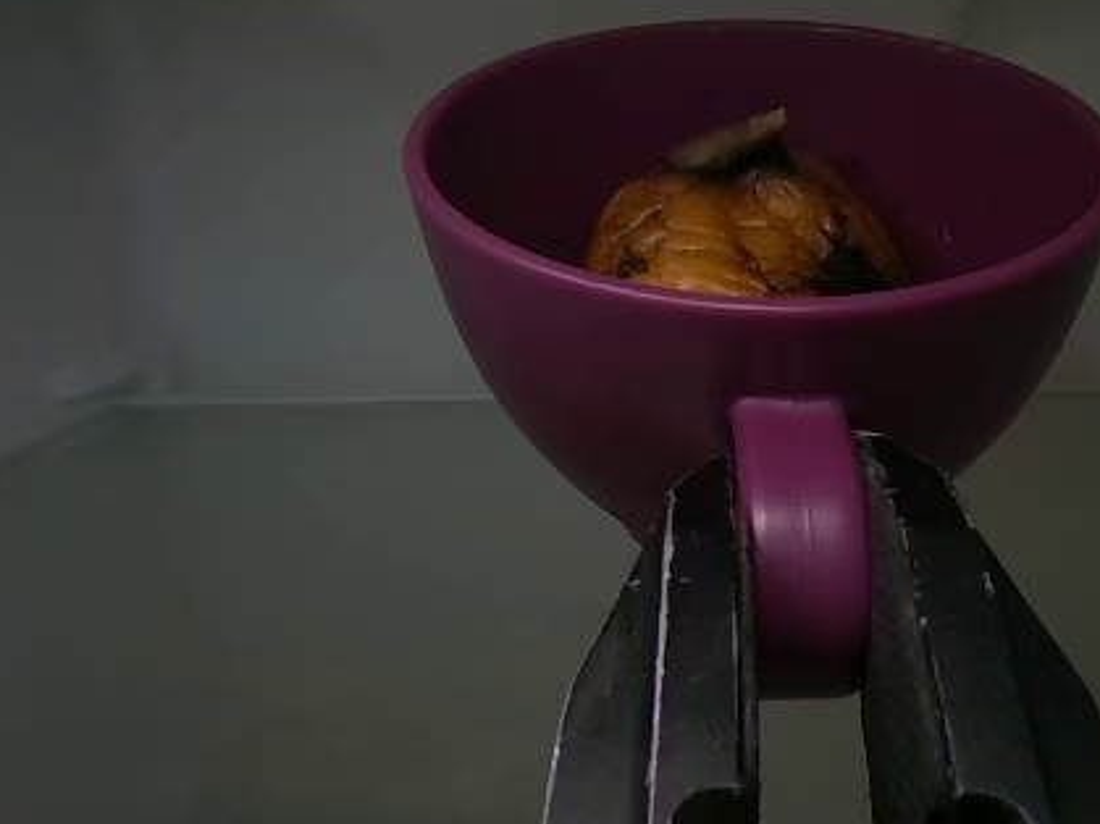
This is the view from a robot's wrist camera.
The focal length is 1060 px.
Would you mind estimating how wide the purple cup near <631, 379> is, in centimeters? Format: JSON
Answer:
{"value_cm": 9.3}
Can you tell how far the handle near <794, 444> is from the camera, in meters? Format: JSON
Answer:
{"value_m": 0.098}
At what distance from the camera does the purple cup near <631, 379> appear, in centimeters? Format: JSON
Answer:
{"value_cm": 11.1}
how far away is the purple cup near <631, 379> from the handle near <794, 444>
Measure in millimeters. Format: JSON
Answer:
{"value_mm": 21}
